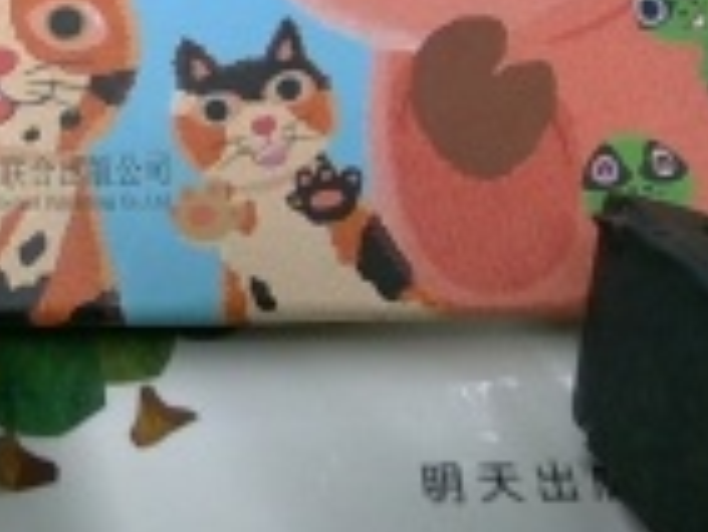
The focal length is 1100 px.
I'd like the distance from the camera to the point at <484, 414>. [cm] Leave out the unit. 11.0
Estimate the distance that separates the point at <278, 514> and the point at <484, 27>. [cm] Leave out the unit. 4.7
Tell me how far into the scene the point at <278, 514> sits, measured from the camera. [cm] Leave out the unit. 10.2
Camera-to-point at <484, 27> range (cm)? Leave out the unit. 9.3
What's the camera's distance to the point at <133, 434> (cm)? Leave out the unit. 10.3
